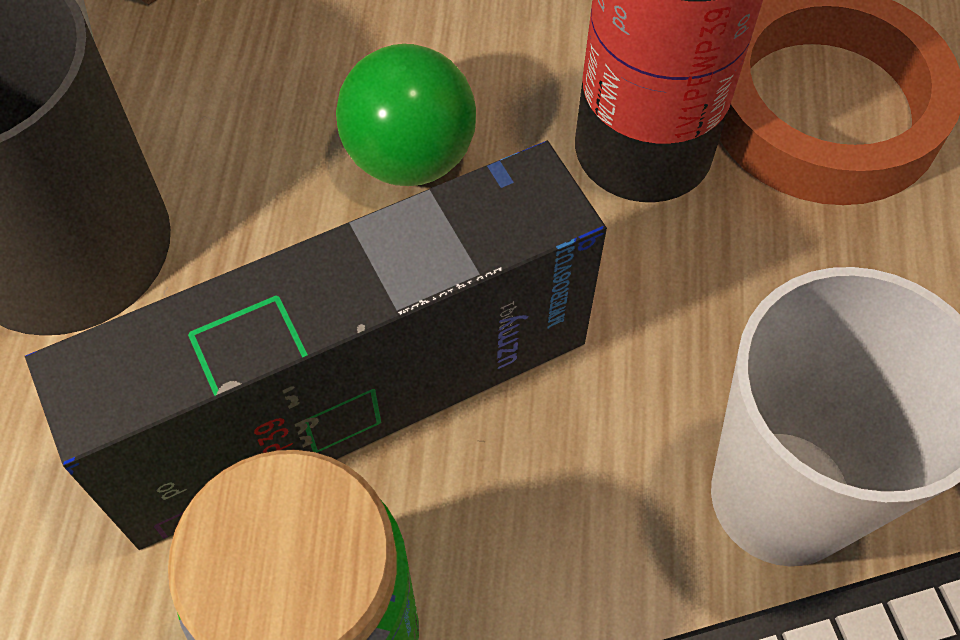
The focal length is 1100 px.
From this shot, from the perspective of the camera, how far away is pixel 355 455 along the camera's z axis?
0.408 m

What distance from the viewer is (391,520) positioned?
12.41 inches

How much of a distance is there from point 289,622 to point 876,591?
0.664 feet

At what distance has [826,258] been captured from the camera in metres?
0.450

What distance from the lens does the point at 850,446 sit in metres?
0.391

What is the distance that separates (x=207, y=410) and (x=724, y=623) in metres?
0.182

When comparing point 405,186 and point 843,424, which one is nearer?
point 843,424

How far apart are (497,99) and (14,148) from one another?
217 mm

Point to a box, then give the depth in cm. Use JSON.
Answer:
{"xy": [326, 339], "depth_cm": 33.7}

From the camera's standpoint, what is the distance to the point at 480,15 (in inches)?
20.19

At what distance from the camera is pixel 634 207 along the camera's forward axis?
0.462 m

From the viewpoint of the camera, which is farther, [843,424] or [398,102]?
[398,102]

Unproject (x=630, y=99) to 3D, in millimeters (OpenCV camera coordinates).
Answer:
(56, -82, 411)

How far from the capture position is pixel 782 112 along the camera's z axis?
48.6cm

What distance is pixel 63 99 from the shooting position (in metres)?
0.346

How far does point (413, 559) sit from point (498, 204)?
12.9 centimetres

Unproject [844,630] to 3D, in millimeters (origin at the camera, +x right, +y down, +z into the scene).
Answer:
(119, 102, 361)

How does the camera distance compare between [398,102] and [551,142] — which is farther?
[551,142]
